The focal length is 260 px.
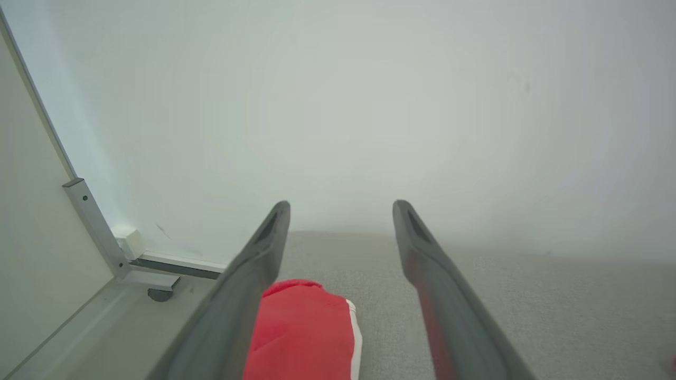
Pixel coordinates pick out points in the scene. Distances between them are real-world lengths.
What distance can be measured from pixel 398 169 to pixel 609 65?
380mm

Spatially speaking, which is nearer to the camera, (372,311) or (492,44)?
(372,311)

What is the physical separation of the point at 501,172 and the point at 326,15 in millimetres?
438

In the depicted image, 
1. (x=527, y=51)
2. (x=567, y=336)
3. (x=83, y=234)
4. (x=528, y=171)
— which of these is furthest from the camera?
(x=83, y=234)

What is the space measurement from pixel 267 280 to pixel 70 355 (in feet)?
2.994

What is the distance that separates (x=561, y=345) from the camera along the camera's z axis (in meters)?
0.287

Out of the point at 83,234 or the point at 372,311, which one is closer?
the point at 372,311

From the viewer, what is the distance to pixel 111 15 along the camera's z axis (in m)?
0.491

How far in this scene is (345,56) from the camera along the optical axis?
0.463 m

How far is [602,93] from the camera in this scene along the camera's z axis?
1.331ft

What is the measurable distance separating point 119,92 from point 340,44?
52.8cm

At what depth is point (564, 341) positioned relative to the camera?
0.961ft

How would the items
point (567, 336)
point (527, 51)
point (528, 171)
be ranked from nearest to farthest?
point (567, 336)
point (527, 51)
point (528, 171)

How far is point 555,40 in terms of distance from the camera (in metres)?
0.389

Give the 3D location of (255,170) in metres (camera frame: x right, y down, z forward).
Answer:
(-0.193, -0.075, 0.603)

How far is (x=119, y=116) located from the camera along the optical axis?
60.5 centimetres

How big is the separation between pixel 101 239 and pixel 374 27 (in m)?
0.825

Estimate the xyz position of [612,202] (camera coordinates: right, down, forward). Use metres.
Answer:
(0.539, 0.000, 0.476)

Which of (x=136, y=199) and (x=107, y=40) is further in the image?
(x=136, y=199)

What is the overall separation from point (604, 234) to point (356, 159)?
0.538 metres

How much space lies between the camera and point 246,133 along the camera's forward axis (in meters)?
0.566

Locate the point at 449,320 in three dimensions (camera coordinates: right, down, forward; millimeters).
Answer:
(29, 30, 65)

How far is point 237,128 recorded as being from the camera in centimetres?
56.4
